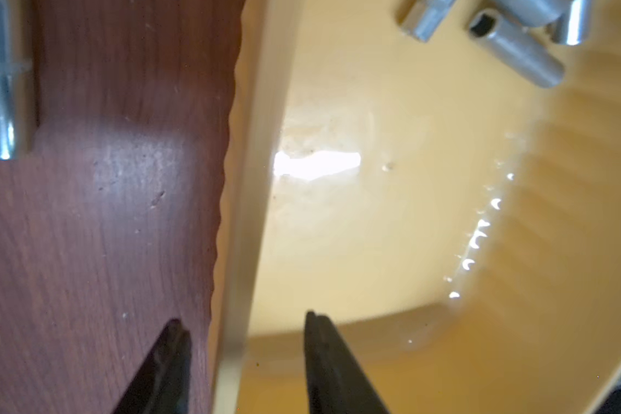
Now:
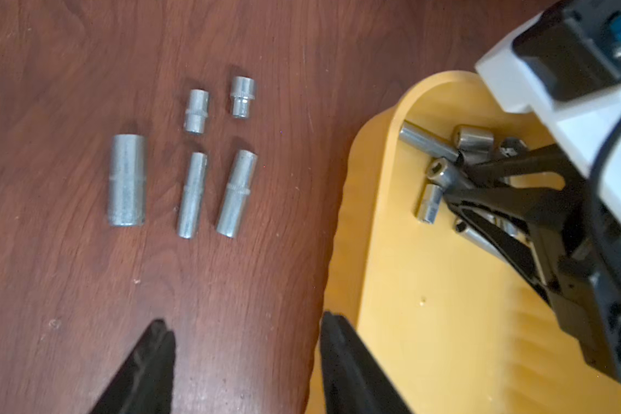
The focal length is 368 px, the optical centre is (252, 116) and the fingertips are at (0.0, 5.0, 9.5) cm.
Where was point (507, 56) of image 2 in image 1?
out of view
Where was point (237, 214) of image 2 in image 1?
[8, 120]
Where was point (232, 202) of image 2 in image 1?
out of view
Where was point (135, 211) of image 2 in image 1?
out of view
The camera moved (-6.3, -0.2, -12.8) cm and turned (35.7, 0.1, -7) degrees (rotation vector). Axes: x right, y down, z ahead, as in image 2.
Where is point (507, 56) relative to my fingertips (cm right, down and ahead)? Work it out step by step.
Match in image 1: out of view, so can't triangulate
Depth by eye ≈ 16.7 cm
Right of the camera = (x − centre x) × depth / focal length = (507 − 252) × 16.7 / 368 = 11.6 cm
Down from the camera = (y − centre y) × depth / focal length = (56 − 116) × 16.7 / 368 = -2.7 cm
From the fingertips = (right, down, depth) − fingertips = (11.6, -2.7, 16.7) − (0.0, 5.0, 9.5) = (11.6, -7.7, 7.2) cm
If I closed now, would that point be between the fingertips? no
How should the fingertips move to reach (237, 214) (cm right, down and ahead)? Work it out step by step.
Match in image 1: (8, 120)
Lens distortion: small
With the camera's turn undone = (8, 120) rotated by (-35.7, -0.1, 7) degrees = (-58, 344)
Disparity in x = -58 − 237 = -295 px
Pixels from centre = -58 − 252 = -310 px
Depth = (focal length × move right − pixels from centre × move ahead) / disparity = (368 × (-6.3) − (-310) × (-12.8)) / (-295) = (-2318.4 − 3968) / (-295) = -6286.4 / (-295) = 21.3 cm
Right of the camera ≈ -0.9 cm
Down from the camera ≈ 5.3 cm
From the fingertips = (right, down, depth) − fingertips = (-0.9, 5.3, 21.3) − (0.0, 5.0, 9.5) = (-0.9, 0.3, 11.8) cm
If I closed now, would that point be between the fingertips? no
